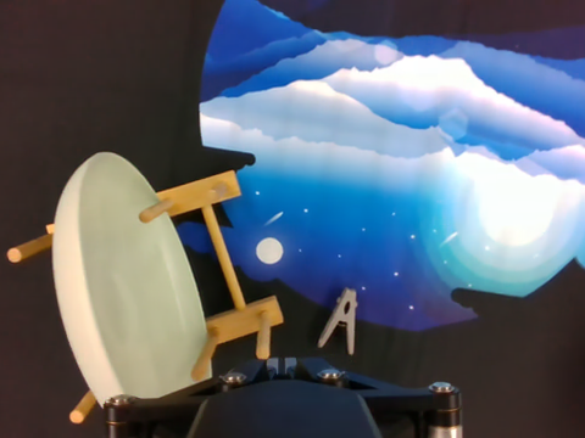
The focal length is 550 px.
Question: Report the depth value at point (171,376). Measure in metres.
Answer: Approximately 0.394 metres.

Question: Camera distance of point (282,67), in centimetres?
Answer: Approximately 44.9 centimetres.

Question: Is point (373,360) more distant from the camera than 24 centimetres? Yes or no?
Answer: Yes.

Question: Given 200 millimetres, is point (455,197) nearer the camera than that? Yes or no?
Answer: No.

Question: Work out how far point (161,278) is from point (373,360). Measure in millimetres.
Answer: Approximately 195 millimetres.

